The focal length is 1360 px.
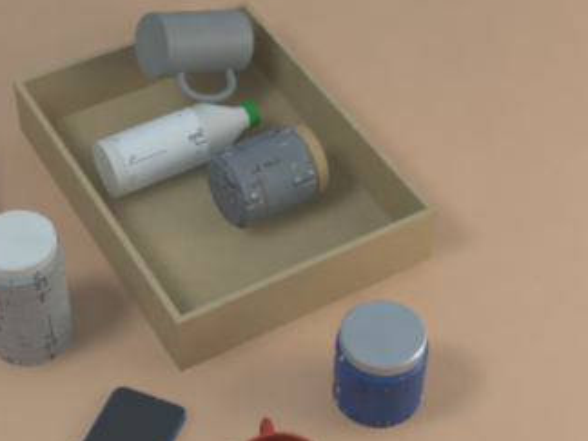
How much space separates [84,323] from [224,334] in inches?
5.88

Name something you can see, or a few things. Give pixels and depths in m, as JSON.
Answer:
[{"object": "mug", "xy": [195, 48], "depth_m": 1.494}]

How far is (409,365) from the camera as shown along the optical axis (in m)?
1.243

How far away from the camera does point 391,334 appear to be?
1258 mm

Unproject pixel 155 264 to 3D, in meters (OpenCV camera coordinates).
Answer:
(-0.146, 0.046, 1.435)

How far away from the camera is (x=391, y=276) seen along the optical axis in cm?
143.4

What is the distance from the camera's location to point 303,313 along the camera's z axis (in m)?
1.392

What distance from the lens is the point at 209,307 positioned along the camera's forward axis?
1.304m

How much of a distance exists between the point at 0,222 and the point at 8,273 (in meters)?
0.059

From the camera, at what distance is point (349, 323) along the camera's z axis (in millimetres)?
1266

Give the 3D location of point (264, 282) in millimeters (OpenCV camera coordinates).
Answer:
(-29, 60, 1327)

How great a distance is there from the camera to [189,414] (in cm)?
131.0

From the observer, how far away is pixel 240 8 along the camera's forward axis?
5.321 feet
